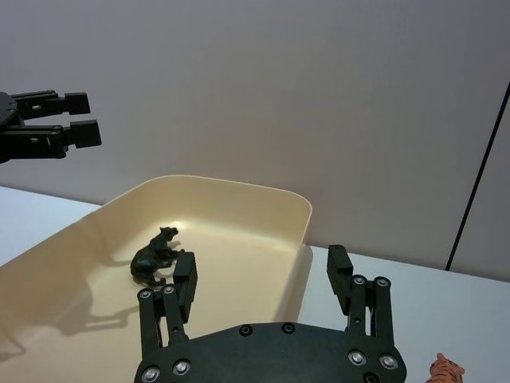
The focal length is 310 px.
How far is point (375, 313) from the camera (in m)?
0.139
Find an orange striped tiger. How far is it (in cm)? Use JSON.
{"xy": [442, 370], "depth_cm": 23.8}
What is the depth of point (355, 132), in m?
0.382
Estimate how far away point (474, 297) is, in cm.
37.8
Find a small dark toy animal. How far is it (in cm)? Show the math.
Position in the image: (156, 258)
Endpoints: (142, 284), (169, 227)
Apparent size = sqrt((169 - 142)**2 + (284 - 227)**2) = 63 px
Actual size ~ 8.3 cm
Distance = focal length * actual size / apparent size = 310 * 8.3 / 63 = 40.8 cm
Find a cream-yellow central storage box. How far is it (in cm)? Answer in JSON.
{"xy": [240, 184], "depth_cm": 44.6}
